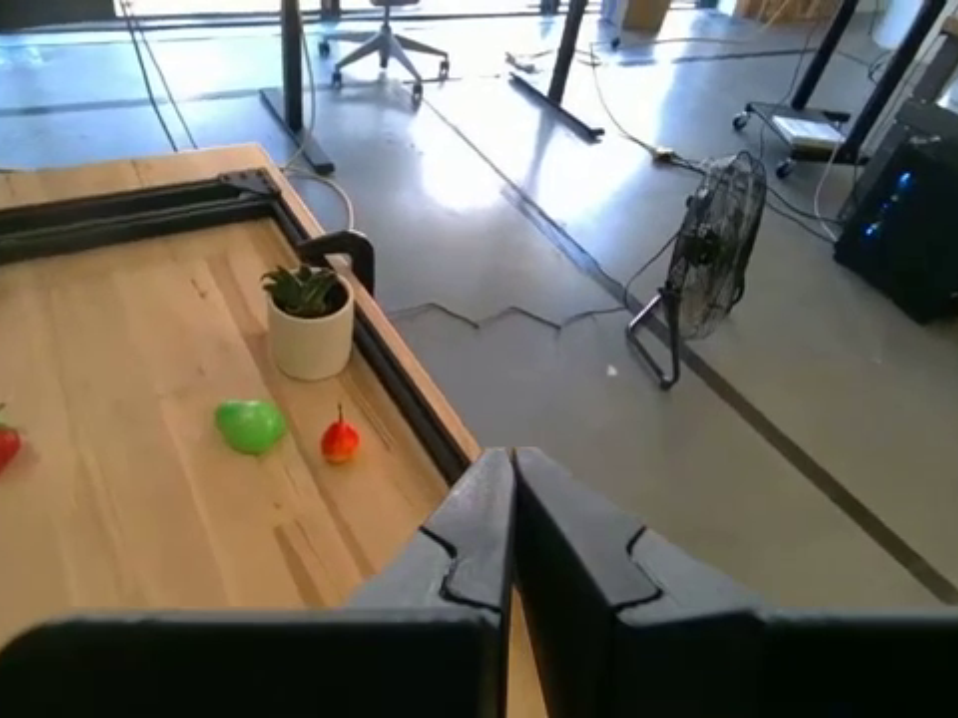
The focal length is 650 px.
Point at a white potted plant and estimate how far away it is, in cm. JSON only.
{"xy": [310, 292], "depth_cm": 56.1}
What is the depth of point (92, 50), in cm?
310.9
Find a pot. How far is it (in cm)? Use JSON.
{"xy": [310, 342], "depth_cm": 56.0}
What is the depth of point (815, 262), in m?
2.62
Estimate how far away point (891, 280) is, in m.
2.49
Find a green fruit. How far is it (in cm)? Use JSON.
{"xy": [248, 419], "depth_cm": 52.8}
